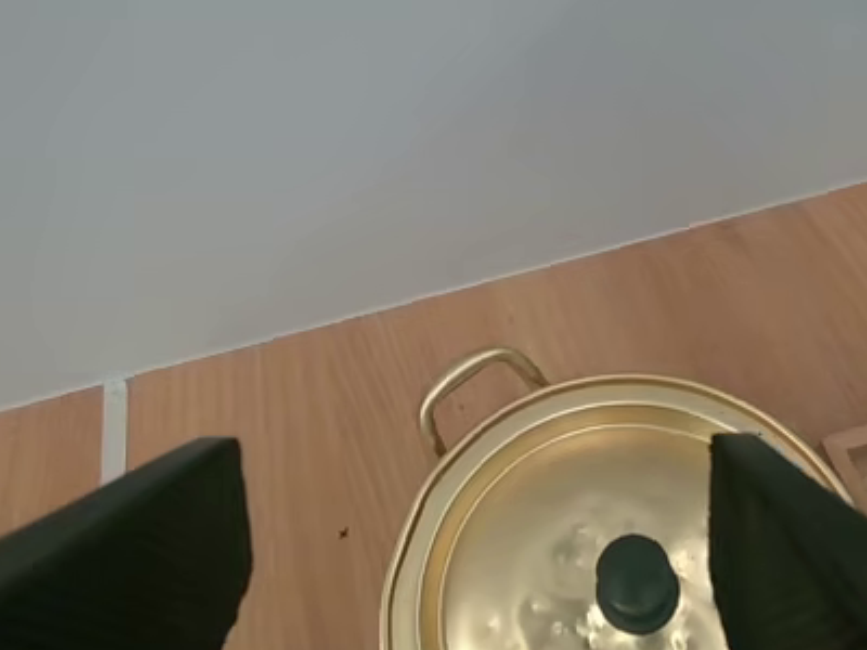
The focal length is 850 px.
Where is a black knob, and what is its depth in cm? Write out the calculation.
Location: (638, 579)
Endpoints: (596, 598), (674, 572)
Size in pixels = √((674 - 596)² + (598 - 572)²) = 82 px
Real size ≈ 2.6 cm
Depth = focal length × real size / size in pixels = 850 × 2.6 / 82 = 27.0 cm
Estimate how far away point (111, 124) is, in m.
0.32
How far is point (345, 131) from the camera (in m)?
0.36
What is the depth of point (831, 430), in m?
0.40
